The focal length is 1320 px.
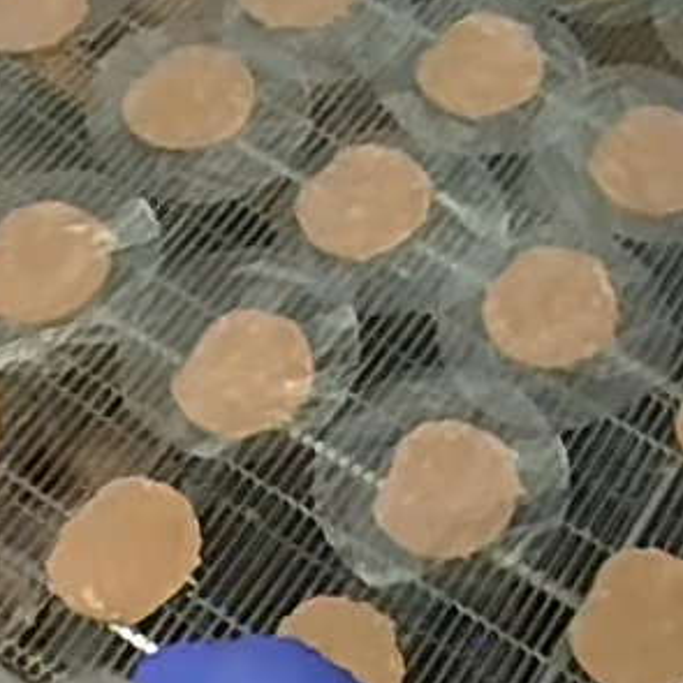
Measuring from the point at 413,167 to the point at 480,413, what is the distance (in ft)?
0.502

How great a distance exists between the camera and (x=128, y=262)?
70.1 centimetres

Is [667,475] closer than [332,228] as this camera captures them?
Yes

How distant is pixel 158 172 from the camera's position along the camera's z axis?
730 mm

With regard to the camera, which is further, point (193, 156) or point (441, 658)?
point (193, 156)

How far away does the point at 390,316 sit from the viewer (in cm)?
68.6

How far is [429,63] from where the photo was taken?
0.774 metres

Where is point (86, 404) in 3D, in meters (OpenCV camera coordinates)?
(-0.127, 0.031, 0.661)

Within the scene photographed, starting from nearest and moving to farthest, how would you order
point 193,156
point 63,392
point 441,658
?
point 441,658, point 63,392, point 193,156

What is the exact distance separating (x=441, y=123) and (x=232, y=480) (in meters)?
0.244

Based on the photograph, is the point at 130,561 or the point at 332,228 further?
the point at 332,228

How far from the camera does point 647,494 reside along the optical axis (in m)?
0.641

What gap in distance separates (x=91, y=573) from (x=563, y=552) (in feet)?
0.732

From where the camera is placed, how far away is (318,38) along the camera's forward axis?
0.780 metres

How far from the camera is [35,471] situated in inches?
25.34

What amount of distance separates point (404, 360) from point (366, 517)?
3.49 inches

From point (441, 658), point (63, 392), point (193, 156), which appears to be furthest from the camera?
point (193, 156)

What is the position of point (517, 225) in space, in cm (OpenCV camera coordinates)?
(9.5, -6.2, 71.8)

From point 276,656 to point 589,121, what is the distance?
41.5cm

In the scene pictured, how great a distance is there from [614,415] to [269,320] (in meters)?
0.181

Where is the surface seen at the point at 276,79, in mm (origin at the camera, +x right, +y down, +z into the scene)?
(-37, -148, 765)

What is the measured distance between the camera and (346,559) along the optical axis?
622 mm

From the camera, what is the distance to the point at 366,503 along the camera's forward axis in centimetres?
63.5
